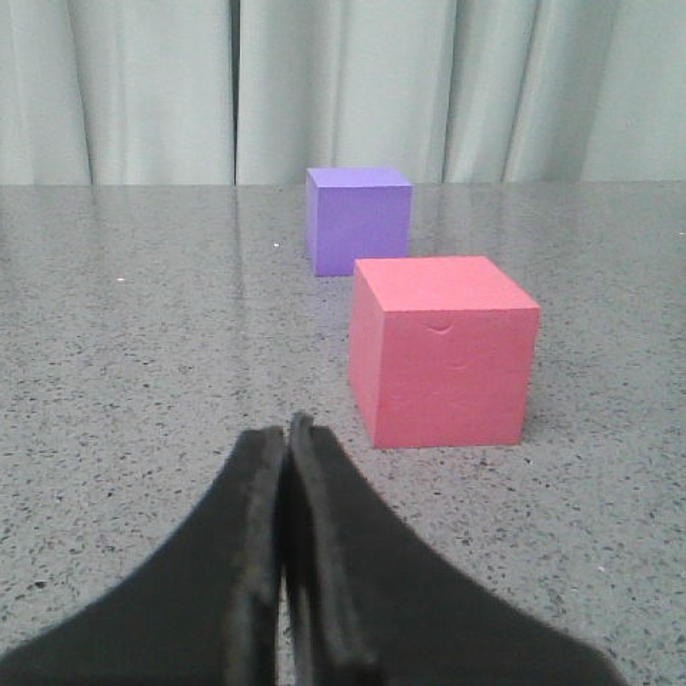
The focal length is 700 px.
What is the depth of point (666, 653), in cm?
19.2
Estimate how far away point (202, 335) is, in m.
0.379
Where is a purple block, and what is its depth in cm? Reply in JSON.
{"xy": [358, 206], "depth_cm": 44.7}
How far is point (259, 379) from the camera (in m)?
0.331
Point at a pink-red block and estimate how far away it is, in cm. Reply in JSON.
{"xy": [443, 327], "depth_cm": 26.1}
